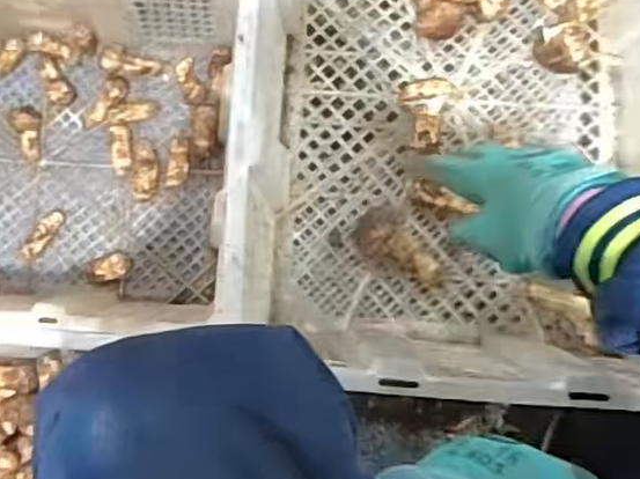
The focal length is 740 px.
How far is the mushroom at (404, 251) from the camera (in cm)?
63.2
